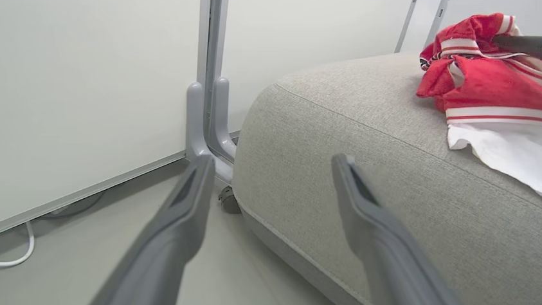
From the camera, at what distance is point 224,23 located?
0.664 metres

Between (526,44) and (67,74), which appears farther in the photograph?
(67,74)

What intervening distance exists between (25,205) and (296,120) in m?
0.460

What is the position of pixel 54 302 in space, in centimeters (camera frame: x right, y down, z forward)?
(-32.7, 22.7, 48.3)

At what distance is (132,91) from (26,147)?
18.4 cm

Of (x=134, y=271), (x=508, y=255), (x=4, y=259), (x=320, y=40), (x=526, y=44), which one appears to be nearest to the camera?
(x=134, y=271)

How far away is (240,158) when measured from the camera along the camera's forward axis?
0.526 metres

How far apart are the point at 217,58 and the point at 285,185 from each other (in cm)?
37.6

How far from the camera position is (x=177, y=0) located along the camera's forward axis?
1.837 ft

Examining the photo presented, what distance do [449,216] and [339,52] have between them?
85.2 cm

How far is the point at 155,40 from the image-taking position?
56.4 centimetres

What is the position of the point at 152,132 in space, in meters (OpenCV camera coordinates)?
(-0.242, -0.040, 0.650)

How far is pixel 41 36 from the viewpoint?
42.9 centimetres

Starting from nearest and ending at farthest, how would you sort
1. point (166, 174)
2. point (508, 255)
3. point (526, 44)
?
point (508, 255) < point (526, 44) < point (166, 174)

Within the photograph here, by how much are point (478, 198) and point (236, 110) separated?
62.3 cm

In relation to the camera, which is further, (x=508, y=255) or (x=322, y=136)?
(x=322, y=136)

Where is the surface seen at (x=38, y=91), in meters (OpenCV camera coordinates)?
(-0.336, -0.089, 0.456)

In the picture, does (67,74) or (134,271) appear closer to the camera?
(134,271)

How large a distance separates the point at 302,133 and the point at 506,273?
263 millimetres

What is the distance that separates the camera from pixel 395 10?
3.962 ft

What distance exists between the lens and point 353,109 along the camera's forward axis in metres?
0.397

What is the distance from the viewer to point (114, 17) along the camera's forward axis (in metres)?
0.490

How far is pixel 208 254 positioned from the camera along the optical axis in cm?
59.7
